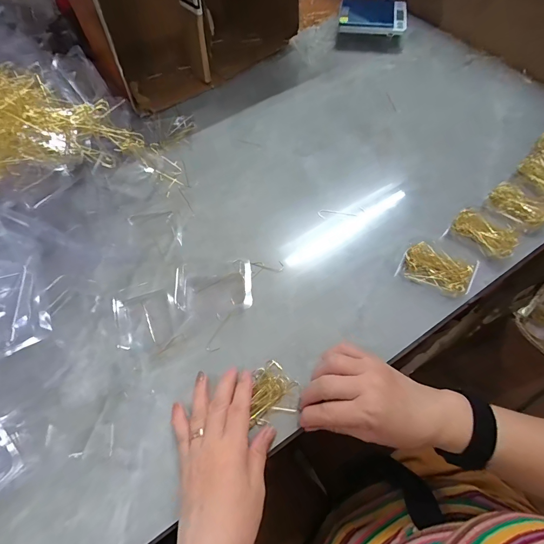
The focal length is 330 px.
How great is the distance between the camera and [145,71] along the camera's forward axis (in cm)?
67.9

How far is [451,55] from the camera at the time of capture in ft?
2.094

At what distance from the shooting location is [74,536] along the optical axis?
293mm

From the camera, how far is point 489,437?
28.9 cm

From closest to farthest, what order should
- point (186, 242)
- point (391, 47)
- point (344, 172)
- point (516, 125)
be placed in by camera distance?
point (186, 242), point (344, 172), point (516, 125), point (391, 47)

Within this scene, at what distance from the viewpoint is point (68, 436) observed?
13.00 inches

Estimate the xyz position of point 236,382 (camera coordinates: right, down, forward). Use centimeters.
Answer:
(-3.6, 11.1, 32.8)

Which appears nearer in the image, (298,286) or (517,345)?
(298,286)

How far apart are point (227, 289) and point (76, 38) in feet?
2.120

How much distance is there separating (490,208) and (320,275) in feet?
0.831

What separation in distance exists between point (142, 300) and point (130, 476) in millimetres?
184

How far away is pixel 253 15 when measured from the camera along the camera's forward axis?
28.21 inches

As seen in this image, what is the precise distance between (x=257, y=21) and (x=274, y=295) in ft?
2.147

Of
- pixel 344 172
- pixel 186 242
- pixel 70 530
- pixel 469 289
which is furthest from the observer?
pixel 344 172

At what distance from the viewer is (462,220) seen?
1.374 feet

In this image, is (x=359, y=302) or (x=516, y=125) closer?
(x=359, y=302)

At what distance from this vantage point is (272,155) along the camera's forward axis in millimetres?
521

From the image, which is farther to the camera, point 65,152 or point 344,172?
point 344,172

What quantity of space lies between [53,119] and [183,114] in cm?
24.4

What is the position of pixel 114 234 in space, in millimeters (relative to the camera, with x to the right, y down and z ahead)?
(-216, -52, 451)

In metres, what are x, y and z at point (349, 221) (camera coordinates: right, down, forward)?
(0.105, -0.068, 0.446)

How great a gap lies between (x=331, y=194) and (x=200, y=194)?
0.192 metres

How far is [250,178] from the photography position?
49.7cm
